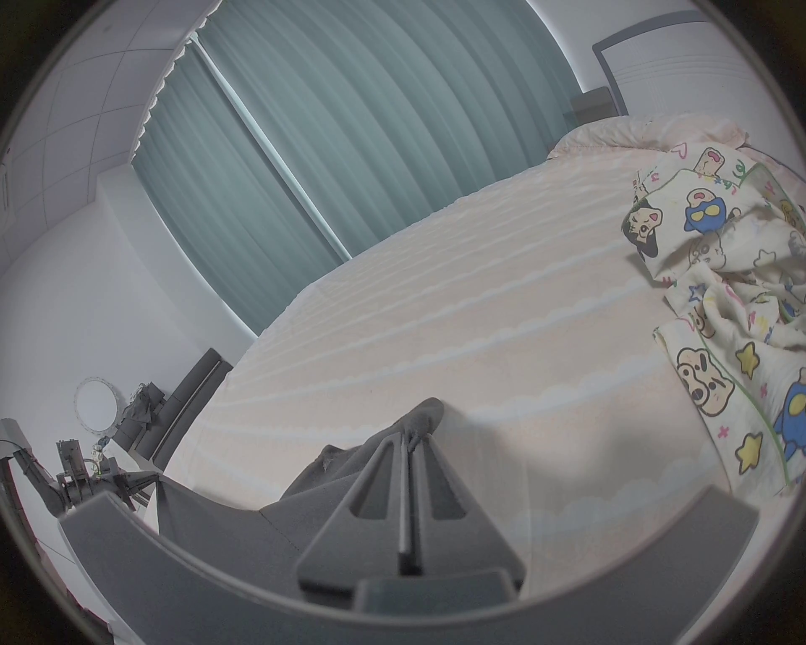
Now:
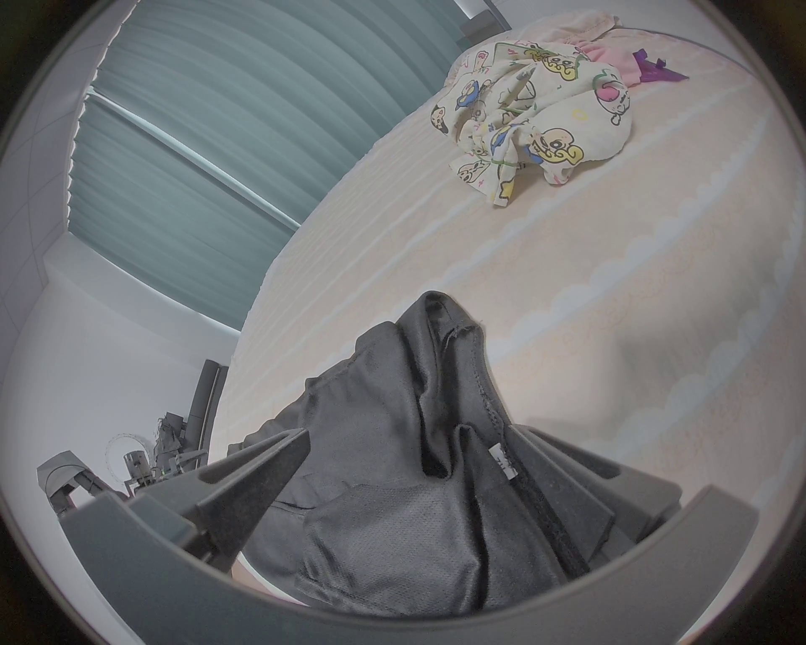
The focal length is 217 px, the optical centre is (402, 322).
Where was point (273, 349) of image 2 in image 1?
[259, 445]
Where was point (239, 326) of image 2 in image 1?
[258, 331]
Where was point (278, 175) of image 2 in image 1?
[344, 198]
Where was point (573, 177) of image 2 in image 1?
out of view
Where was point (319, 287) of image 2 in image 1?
[347, 414]
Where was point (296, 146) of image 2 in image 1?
[372, 174]
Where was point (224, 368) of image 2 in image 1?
[226, 365]
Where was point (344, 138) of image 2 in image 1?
[424, 182]
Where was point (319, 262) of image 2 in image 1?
[357, 351]
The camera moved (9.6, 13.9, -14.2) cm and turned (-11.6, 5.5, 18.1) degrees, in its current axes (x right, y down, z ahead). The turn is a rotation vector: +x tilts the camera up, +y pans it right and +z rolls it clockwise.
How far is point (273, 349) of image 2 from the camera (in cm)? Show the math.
Match in image 1: (259, 445)
Lens distortion: too large to triangulate
Depth ≈ 43.5 cm
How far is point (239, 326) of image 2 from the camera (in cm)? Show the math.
Match in image 1: (258, 331)
Lens distortion: too large to triangulate
Depth ≈ 217.3 cm
